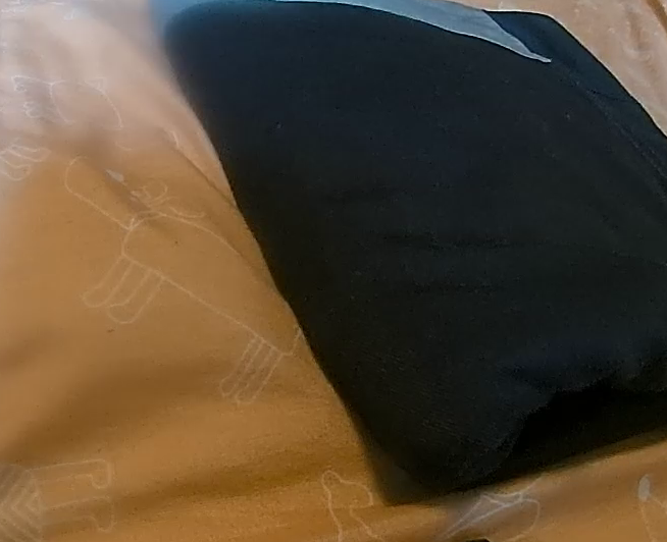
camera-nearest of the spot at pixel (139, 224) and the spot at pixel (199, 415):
The spot at pixel (199, 415).
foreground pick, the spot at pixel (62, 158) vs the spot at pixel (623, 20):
The spot at pixel (62, 158).
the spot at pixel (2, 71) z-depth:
184mm.
